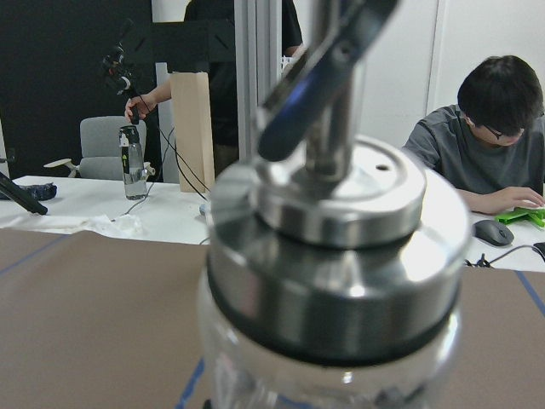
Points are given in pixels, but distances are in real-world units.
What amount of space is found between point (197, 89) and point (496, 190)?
0.962 m

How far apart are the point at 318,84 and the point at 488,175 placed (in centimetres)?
118.0

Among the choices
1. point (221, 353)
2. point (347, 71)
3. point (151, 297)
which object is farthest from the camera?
point (151, 297)

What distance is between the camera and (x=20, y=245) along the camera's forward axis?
2.393 feet

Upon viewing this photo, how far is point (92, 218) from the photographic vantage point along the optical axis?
1102 millimetres

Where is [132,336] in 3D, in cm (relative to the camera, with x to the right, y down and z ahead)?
(-17.1, 16.1, 47.7)

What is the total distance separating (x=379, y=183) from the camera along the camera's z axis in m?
0.160

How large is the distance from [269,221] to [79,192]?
1.401 m

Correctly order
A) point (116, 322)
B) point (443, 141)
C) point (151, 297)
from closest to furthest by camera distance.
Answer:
point (116, 322), point (151, 297), point (443, 141)

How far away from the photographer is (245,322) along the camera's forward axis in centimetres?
15.8

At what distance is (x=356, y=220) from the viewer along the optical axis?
0.468ft

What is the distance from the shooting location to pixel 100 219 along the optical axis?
3.579 ft

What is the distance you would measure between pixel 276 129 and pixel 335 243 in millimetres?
47

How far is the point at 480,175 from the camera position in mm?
1153

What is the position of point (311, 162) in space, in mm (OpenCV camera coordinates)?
(15, -16, 157)

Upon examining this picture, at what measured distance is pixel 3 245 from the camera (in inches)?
28.79

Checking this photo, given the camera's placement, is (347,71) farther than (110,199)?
No

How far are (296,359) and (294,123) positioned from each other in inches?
3.60

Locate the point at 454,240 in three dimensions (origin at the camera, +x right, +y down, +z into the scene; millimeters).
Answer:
(81, 17, 176)

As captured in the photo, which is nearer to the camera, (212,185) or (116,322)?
(116,322)

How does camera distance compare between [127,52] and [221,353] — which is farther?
[127,52]

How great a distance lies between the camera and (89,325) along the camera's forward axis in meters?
0.499

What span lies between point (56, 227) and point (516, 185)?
4.256 ft
